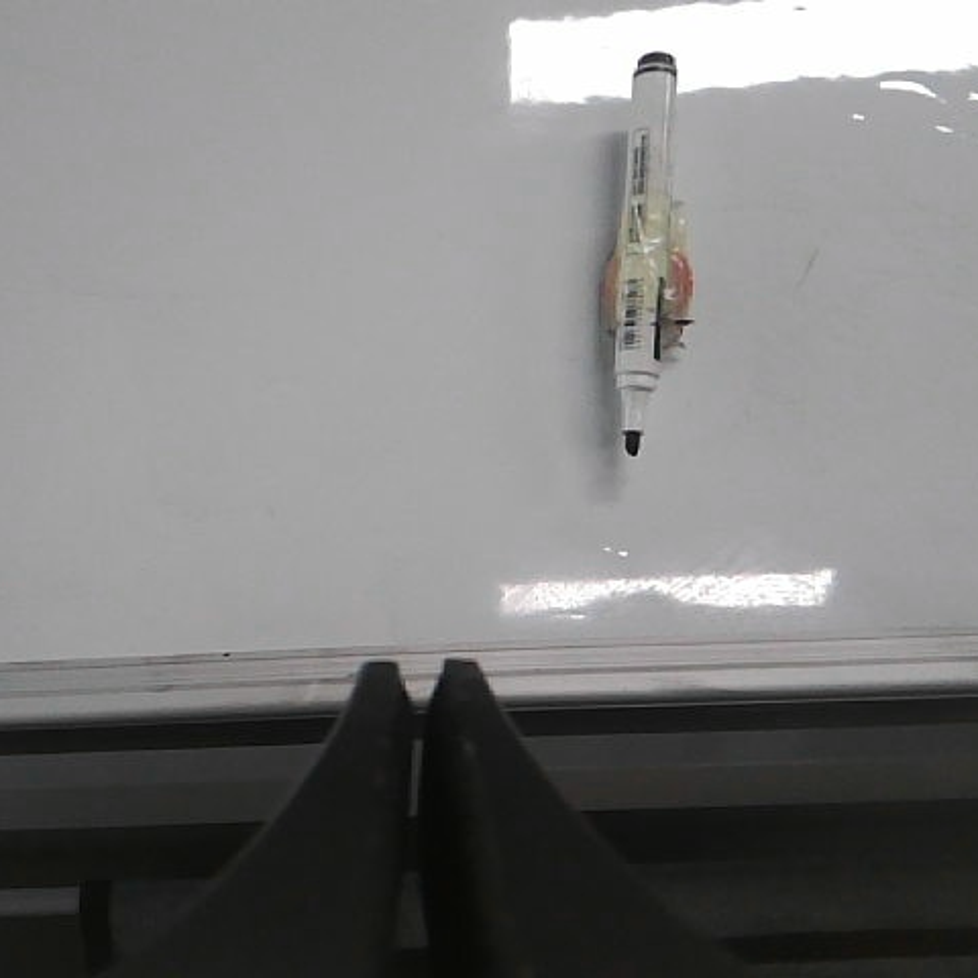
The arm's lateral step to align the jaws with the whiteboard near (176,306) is 8 cm to the left.
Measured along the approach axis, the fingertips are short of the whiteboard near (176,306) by 25 cm.
